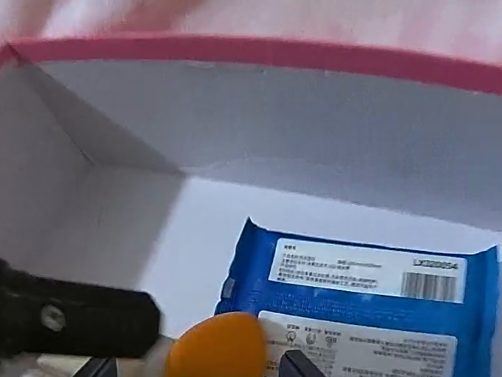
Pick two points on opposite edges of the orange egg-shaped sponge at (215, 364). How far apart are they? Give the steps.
True size ≈ 4.1 cm
Edges: (168, 353), (264, 376)
Apparent size = sqrt((264 - 168)^2 + (376 - 353)^2) = 99 px
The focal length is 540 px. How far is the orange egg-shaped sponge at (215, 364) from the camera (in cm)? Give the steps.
Distance from the camera = focal length * true size / apparent size = 540 * 4.1 / 99 = 22.4 cm
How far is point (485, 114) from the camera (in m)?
0.181
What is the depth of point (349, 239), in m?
0.266
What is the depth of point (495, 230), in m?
0.239
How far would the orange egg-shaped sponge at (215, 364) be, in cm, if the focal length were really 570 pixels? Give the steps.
Distance from the camera = focal length * true size / apparent size = 570 * 4.1 / 99 = 23.6 cm
